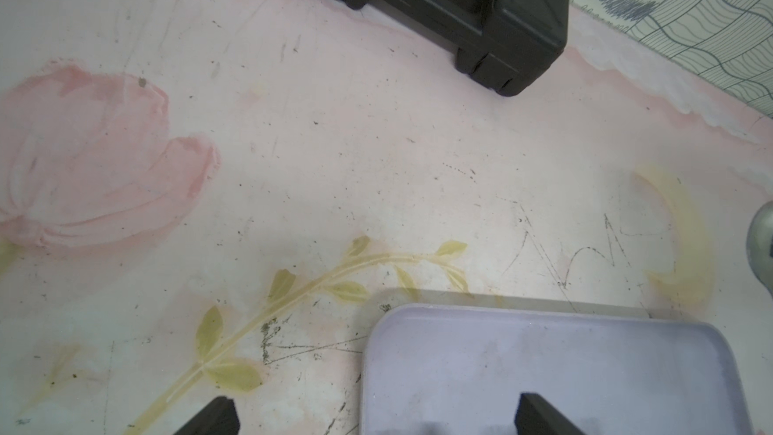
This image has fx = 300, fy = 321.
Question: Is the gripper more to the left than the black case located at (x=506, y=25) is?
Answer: yes

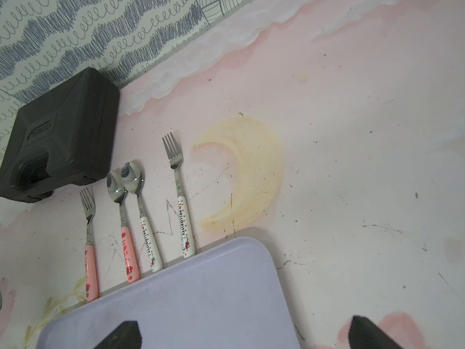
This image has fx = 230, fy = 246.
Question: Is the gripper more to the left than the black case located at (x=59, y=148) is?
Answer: no

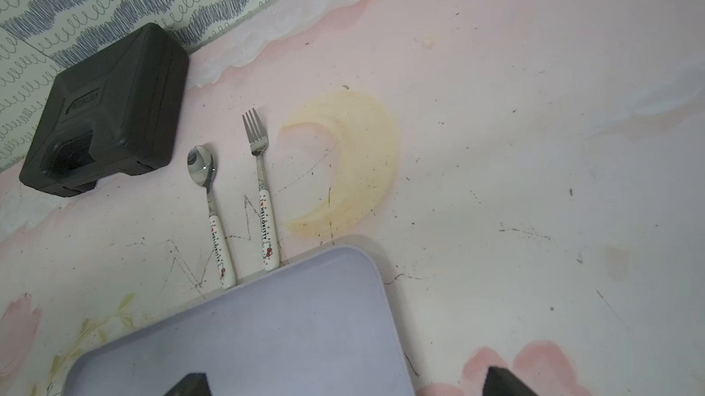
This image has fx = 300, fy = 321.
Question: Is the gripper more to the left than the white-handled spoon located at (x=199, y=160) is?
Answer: no

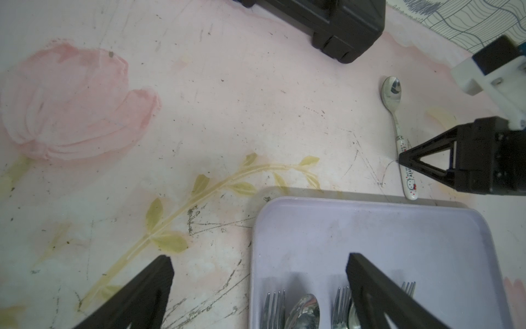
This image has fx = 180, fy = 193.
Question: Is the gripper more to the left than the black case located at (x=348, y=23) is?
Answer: yes

